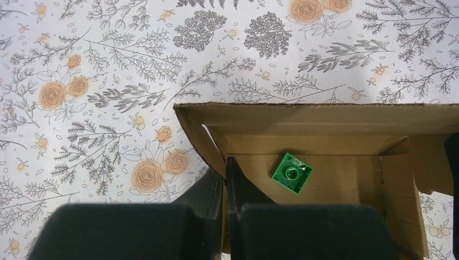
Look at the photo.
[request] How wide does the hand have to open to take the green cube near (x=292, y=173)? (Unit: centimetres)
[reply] A gripper closing on the green cube near (x=292, y=173) needs an opening of about 3 cm.
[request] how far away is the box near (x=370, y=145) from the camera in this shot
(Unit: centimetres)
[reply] Relative to the camera, the box near (x=370, y=145) sits at a depth of 23 cm.
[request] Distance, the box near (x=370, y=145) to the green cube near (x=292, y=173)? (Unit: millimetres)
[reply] Taking depth into account, the box near (x=370, y=145) and the green cube near (x=292, y=173) are 82 mm apart.
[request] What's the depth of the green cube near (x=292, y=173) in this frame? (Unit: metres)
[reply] In this image, the depth of the green cube near (x=292, y=173) is roughly 0.25 m.
